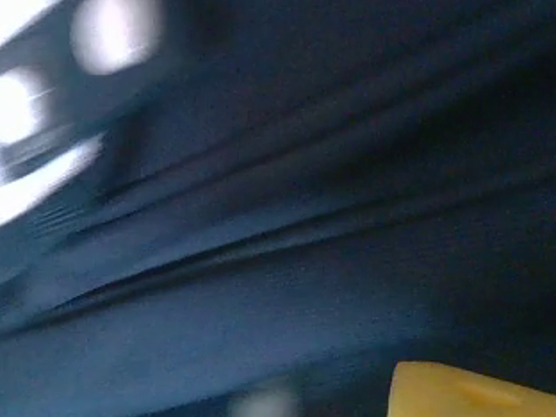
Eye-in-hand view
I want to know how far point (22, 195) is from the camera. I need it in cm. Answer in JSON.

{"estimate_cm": 13.3}

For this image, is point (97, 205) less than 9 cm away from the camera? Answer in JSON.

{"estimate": false}

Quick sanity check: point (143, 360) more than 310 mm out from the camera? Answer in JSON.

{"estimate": false}

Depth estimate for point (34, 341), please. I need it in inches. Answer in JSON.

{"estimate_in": 5.7}

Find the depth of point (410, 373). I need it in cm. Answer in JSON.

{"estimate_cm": 9.1}

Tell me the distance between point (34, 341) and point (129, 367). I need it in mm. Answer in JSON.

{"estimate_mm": 25}

